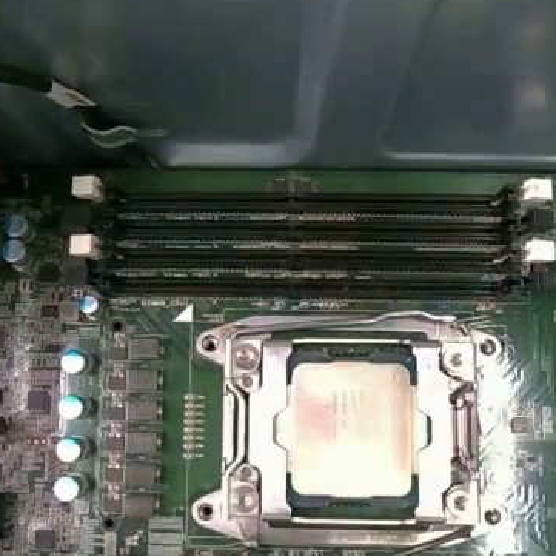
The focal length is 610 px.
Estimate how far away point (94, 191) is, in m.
0.20
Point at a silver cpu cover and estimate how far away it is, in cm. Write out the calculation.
Location: (350, 408)
Edges: (225, 428), (478, 428)
Apparent size = 478 - 225 = 253 px
Physical size ≈ 8.2 cm
Depth = focal length * physical size / apparent size = 610 * 8.2 / 253 = 19.8 cm
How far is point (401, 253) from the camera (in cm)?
20.8
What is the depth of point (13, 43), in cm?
15.3
